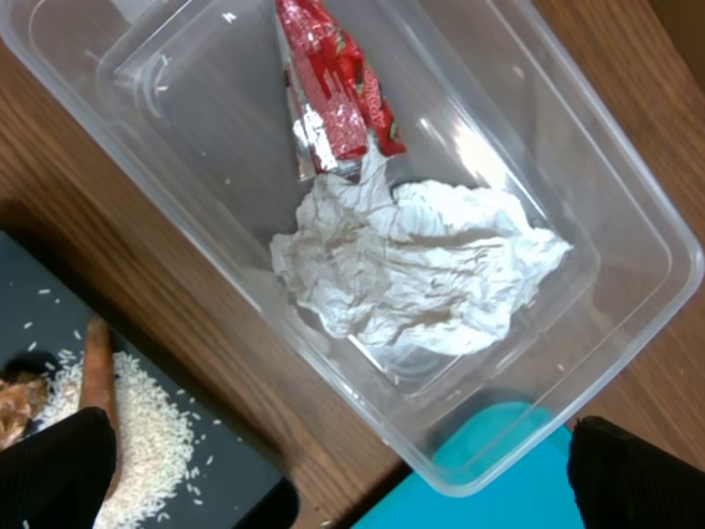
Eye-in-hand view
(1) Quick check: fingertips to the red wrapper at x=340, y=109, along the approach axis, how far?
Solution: About 21.6 cm
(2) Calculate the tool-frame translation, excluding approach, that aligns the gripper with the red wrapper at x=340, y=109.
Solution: 0.3 cm to the left / 3.2 cm up
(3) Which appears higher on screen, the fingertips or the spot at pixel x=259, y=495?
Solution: The fingertips
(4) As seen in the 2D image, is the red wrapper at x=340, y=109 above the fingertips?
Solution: Yes
